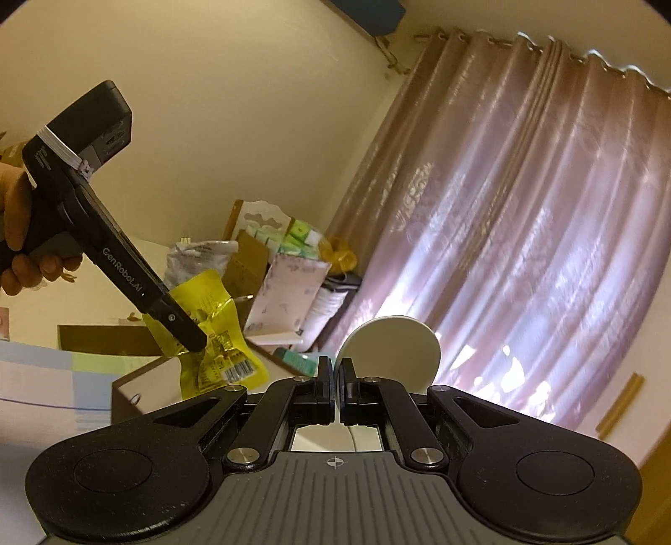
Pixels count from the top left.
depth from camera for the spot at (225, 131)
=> Roughly 150.5 cm.
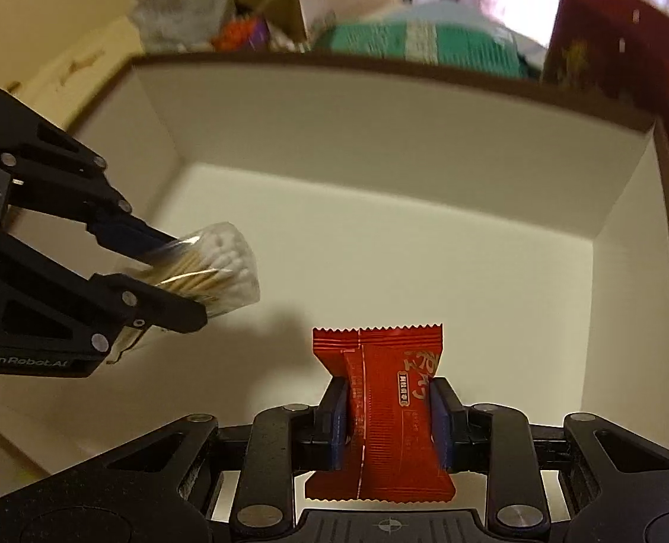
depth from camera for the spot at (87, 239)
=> Roughly 28.0 cm.
